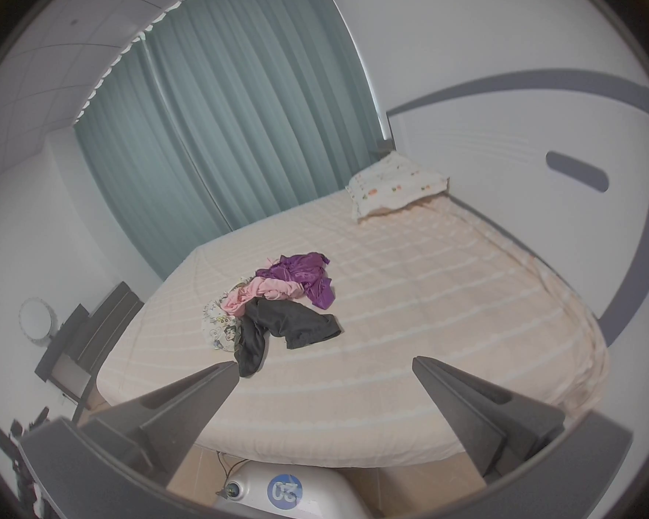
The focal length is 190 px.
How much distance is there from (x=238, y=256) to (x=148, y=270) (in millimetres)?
2364

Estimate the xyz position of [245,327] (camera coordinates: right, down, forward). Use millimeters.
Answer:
(-213, 183, 473)

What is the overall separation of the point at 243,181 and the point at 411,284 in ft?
5.747

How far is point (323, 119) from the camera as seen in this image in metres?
1.393

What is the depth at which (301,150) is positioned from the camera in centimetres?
153.3

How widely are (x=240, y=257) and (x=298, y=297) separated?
0.613m

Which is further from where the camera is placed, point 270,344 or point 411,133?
point 411,133

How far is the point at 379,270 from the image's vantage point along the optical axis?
0.547 meters

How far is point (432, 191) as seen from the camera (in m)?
0.735

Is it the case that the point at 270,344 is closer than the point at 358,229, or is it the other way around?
the point at 270,344

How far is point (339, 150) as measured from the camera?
155.1cm

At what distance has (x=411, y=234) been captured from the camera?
2.100 feet

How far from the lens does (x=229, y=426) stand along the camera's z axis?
0.977ft

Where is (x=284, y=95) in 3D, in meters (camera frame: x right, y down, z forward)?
(-0.317, -1.349, 1.258)

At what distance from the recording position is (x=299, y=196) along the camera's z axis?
1761mm

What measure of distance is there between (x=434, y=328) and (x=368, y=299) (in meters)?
0.175

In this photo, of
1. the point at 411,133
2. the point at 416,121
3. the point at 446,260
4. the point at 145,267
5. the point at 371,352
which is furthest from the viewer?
the point at 145,267

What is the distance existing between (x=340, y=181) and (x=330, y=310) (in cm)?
150.0

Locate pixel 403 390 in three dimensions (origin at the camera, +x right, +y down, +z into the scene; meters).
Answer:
(0.139, 0.224, 0.273)

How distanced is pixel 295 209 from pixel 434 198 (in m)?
0.963

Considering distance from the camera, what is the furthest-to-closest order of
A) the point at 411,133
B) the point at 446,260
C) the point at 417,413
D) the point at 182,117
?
the point at 182,117 → the point at 411,133 → the point at 446,260 → the point at 417,413

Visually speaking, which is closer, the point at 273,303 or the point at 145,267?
the point at 273,303

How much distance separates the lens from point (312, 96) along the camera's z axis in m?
1.281
